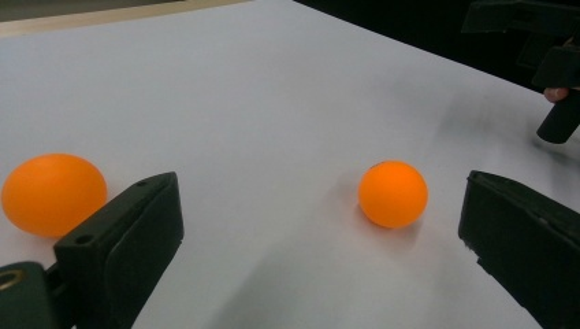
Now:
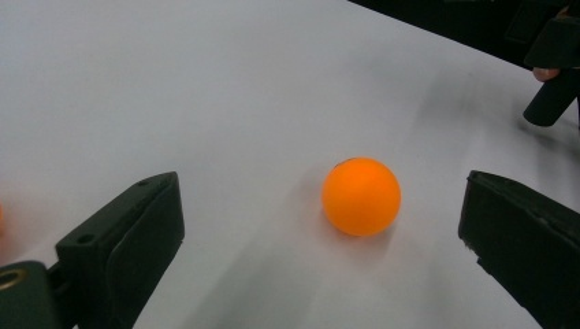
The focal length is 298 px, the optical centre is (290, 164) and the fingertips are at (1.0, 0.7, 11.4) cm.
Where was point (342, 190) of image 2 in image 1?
[377, 187]
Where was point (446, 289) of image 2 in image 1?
[468, 277]
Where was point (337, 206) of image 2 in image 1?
[372, 201]
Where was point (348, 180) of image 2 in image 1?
[381, 179]
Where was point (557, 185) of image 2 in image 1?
[571, 197]
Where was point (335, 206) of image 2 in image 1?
[371, 201]
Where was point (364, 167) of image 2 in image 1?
[395, 169]
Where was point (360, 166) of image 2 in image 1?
[392, 167]
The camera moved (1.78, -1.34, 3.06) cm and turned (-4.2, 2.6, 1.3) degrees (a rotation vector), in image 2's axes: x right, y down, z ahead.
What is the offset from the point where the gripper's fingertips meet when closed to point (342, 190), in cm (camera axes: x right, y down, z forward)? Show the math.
In image 1: (377, 187)
Lens distortion: small
Without the rotation = (377, 187) rotated by (4.2, -2.6, -1.3) degrees = (363, 163)
Parallax in y = 163 - 190 = -27 px
Pixels from centre = 163 - 164 = -1 px
Depth = (focal length * move down - pixels from centre * move ahead) / parallax = (298 * (-1.34) - (-1) * 3.06) / (-27) = (-399.32 - (-3.06)) / (-27) = -396.26 / (-27) = 14.7 cm
Right of the camera = (x - centre x) * depth / focal length = (342 - 290) * 14.7 / 298 = 2.6 cm
Down from the camera = (y - centre y) * depth / focal length = (190 - 164) * 14.7 / 298 = 1.3 cm
Offset = (right, down, depth) - fingertips = (2.6, 1.3, 14.7) - (1.0, 0.7, 11.4) = (1.6, 0.6, 3.3) cm
Between the fingers? no
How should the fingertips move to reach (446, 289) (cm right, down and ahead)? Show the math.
In image 1: (468, 277)
Lens distortion: small
Without the rotation = (468, 277) rotated by (4.2, -2.6, -1.3) degrees = (448, 246)
Parallax in y = 246 - 289 = -43 px
Pixels from centre = 246 - 164 = 82 px
Depth = (focal length * move down - pixels from centre * move ahead) / parallax = (298 * (-1.34) - 82 * 3.06) / (-43) = (-399.32 - 250.92) / (-43) = -650.24 / (-43) = 15.1 cm
Right of the camera = (x - centre x) * depth / focal length = (446 - 290) * 15.1 / 298 = 7.9 cm
Down from the camera = (y - centre y) * depth / focal length = (289 - 164) * 15.1 / 298 = 6.3 cm
Offset = (right, down, depth) - fingertips = (7.9, 6.3, 15.1) - (1.0, 0.7, 11.4) = (6.9, 5.6, 3.7) cm
Between the fingers? no
